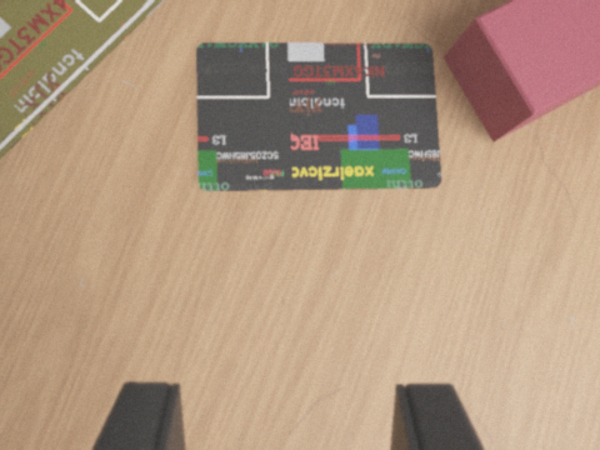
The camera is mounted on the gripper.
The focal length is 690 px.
(1) Along the viewing direction, how far away is the card seen at (316, 116)? Give it in m.
Solution: approx. 0.24 m
(2) Please report the distance between the lens and the block seen at (546, 55). Give it in m.
Solution: approx. 0.22 m
(3) What is the direct line distance between the block seen at (546, 55) and the spot at pixel (481, 248)? Give it in m.
Solution: approx. 0.07 m
